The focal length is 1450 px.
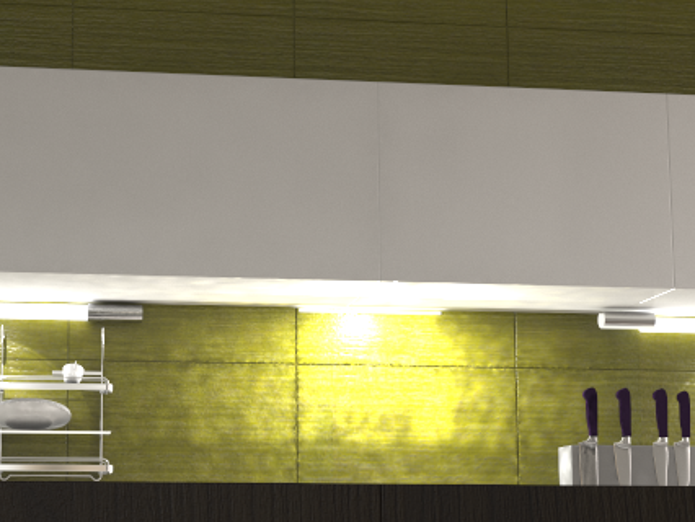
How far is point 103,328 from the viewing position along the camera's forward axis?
319cm

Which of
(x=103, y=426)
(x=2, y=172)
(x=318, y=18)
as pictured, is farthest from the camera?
(x=318, y=18)

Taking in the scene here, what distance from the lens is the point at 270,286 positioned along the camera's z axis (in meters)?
3.09

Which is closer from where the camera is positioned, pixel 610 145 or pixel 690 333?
pixel 610 145

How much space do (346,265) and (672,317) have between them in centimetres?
93

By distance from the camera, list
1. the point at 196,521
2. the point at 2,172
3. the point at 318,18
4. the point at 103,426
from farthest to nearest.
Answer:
the point at 318,18 > the point at 103,426 > the point at 2,172 > the point at 196,521

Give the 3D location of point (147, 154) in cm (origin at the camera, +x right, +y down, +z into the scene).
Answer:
(-41, -22, 299)

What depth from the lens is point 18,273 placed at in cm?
290

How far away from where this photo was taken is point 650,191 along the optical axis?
3221 mm

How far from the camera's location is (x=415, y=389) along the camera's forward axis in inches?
133

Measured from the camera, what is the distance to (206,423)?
10.6ft

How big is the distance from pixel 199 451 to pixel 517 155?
95cm

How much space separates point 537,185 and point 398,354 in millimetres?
515

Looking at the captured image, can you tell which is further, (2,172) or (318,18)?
(318,18)

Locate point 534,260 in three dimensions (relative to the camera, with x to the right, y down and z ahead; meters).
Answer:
(0.39, 0.00, 3.13)

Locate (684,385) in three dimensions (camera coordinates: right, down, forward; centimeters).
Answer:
(79, 30, 351)

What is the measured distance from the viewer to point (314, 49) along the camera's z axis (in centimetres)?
348

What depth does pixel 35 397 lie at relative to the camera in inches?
125

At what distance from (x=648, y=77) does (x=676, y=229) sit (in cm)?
58

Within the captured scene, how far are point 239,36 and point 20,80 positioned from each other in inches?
25.7

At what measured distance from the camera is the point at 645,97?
326cm

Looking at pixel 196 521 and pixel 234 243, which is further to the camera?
pixel 234 243

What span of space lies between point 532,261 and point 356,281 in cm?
38
